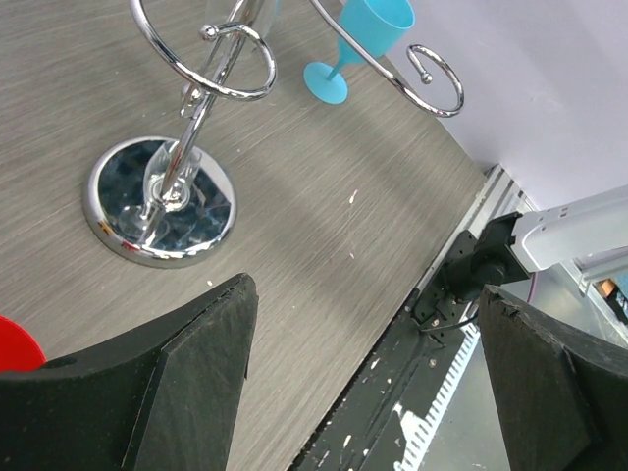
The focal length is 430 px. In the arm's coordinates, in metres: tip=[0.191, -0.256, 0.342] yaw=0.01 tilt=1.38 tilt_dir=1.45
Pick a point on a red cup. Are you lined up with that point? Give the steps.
Red cup: pixel (0, 348)
Where the gripper would land, going straight down: (182, 391)
Error right in the image ≈ -0.123 m
Error up in the image ≈ 0.001 m
Image right, in the arm's axes = (cos(yaw), sin(yaw)) = (cos(0.01), sin(0.01)) = (1.000, 0.010)
Image up, in the arm's axes = (-sin(yaw), cos(yaw)) = (-0.010, 1.000)
Move = error right * image right + error up * image up = -0.123 * (1.000, 0.010) + 0.001 * (-0.010, 1.000) = (-0.123, 0.000) m
Goal = tip + move = (0.191, -0.256) + (-0.123, 0.000) = (0.068, -0.256) m
Length of the move = sqrt((-0.123)^2 + 0.000^2) = 0.123 m
Lined up (within 0.02 m)? 0.123 >= 0.02, so no
